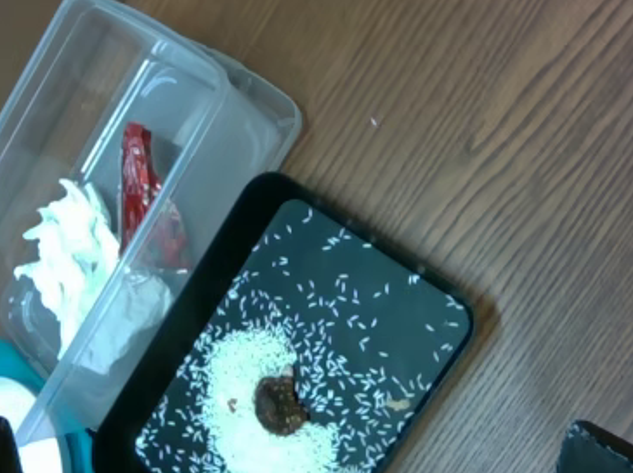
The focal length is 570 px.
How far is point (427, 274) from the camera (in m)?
0.38
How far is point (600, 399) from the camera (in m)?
0.32
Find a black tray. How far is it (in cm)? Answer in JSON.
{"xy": [410, 309], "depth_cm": 37.8}
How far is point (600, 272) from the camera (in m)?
0.34
